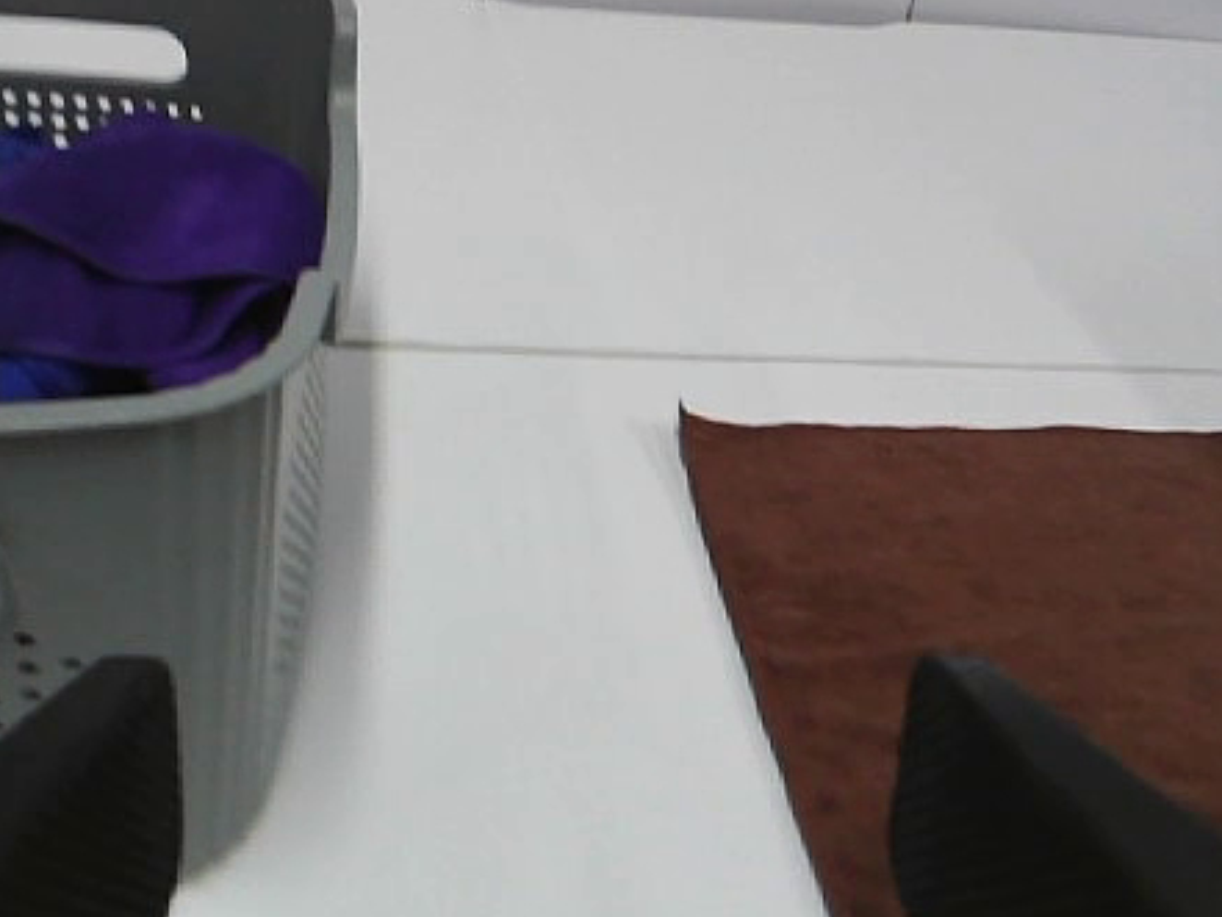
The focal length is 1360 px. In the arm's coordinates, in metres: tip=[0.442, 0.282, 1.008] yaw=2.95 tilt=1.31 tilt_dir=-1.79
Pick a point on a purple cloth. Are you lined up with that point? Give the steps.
Purple cloth: at (148, 247)
Going straight down, the gripper lands: below the image
Gap right in the image ≈ -0.127 m
Gap up in the image ≈ 0.385 m
Image right, in the arm's axes = (cos(yaw), sin(yaw)) = (cos(2.95), sin(2.95)) = (-0.982, 0.190)
Image up, in the arm's axes = (-sin(yaw), cos(yaw)) = (-0.190, -0.982)
Move = gap right × image right + gap up × image up = -0.127 × (-0.982, 0.190) + 0.385 × (-0.190, -0.982) = (0.052, -0.402) m
Target = tip + move = (0.442, 0.282) + (0.052, -0.402) = (0.494, -0.120) m
Length of the move = √(0.052² + (-0.402)²) = 0.405 m
Lined up (within 0.02 m)? 0.405 ≥ 0.02, so no
